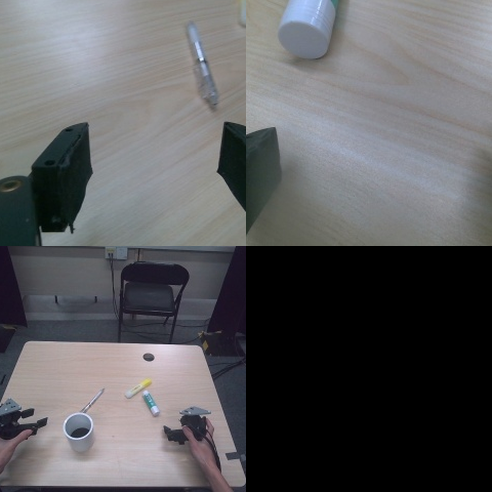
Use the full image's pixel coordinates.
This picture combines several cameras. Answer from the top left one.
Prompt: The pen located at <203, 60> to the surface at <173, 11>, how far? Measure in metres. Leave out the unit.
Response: 0.126

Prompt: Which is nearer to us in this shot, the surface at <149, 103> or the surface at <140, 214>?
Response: surface at <140, 214>

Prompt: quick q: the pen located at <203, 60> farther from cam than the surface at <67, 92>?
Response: Yep

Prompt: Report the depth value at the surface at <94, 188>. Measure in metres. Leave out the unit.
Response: 0.160

